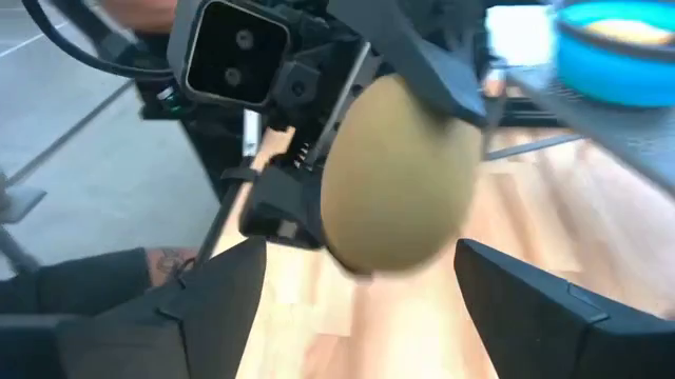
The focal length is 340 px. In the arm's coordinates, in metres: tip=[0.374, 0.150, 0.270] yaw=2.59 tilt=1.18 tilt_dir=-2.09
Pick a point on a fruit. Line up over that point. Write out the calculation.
Fruit: at (401, 173)
Going straight down, the gripper lands at: (367, 262)
Gap right in the picture ≈ 0.012 m
Gap up in the picture ≈ 0.015 m
Picture right, in the arm's axes = (cos(yaw), sin(yaw)) = (cos(2.59), sin(2.59)) = (-0.852, 0.524)
Picture up, in the arm's axes = (-sin(yaw), cos(yaw)) = (-0.524, -0.852)
Move = gap right × picture right + gap up × picture up = 0.012 × (-0.852, 0.524) + 0.015 × (-0.524, -0.852) = (-0.018, -0.006) m
New position = tip + move = (0.374, 0.150) + (-0.018, -0.006) = (0.356, 0.144) m
Length of the move = √((-0.018)² + (-0.006)²) = 0.019 m
Already lined up (within 0.02 m)? 0.019 < 0.02, so yes
